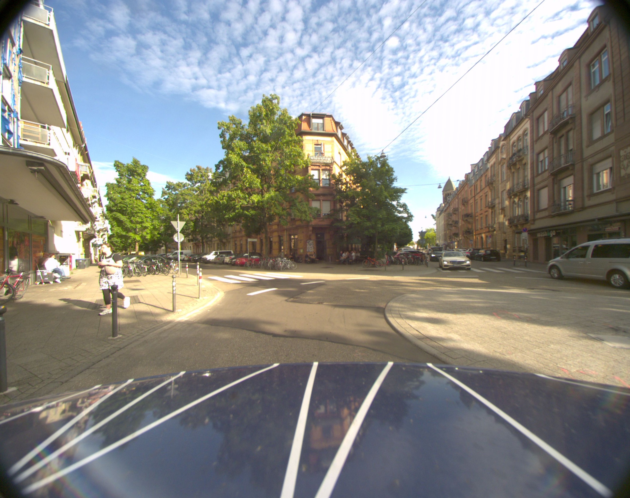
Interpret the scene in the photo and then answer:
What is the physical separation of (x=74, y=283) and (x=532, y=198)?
37451 millimetres

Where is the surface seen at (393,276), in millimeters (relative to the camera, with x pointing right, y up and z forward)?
(4680, -1532, 13337)

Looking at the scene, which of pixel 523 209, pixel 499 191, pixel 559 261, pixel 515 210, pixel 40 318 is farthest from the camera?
pixel 499 191

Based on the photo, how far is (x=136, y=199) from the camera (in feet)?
89.8

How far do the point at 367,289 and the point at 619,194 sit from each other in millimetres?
16941

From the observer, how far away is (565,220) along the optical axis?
58.5ft

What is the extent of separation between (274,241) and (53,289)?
23.1m

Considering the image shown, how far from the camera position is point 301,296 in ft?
26.3

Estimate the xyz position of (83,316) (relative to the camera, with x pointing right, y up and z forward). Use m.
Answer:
(-5.98, -1.67, 5.67)

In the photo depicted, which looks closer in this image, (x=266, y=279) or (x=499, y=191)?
(x=266, y=279)

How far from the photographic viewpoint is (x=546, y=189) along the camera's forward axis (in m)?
20.7

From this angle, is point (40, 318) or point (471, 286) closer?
point (40, 318)

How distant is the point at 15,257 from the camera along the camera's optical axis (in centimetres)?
871

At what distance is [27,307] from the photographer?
6672 millimetres

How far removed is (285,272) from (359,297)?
10644mm

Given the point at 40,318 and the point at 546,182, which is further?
the point at 546,182

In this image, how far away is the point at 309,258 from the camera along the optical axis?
84.5ft

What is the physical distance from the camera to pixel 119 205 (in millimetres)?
23516

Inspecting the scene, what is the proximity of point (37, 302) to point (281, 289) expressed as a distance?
804 centimetres

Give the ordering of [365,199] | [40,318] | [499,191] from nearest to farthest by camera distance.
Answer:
[40,318] < [365,199] < [499,191]

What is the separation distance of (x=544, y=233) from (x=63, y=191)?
3074 centimetres

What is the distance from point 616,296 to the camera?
7.07m

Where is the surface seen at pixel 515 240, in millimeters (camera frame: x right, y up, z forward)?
(24400, 1399, 27104)
